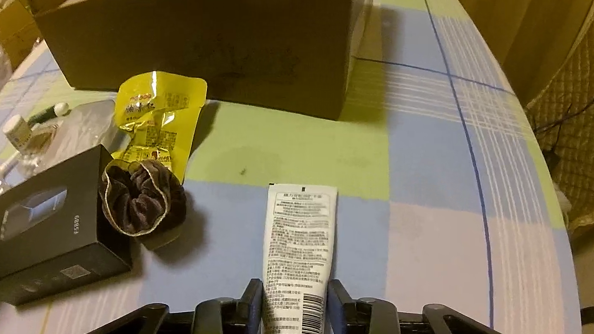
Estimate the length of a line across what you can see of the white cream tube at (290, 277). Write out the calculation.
Physical size ≈ 3.2 cm
Edge pixels: (262, 276), (328, 280)
Apparent size = √((328 - 262)² + (280 - 276)²) = 66 px
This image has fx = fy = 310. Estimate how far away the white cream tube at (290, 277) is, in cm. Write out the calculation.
Distance = focal length × physical size / apparent size = 310 × 3.2 / 66 = 15.0 cm
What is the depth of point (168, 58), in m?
0.227
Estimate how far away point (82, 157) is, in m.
0.176
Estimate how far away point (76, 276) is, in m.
0.165
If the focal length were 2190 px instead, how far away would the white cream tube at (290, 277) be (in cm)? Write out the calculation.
Distance = focal length × physical size / apparent size = 2190 × 3.2 / 66 = 106.2 cm
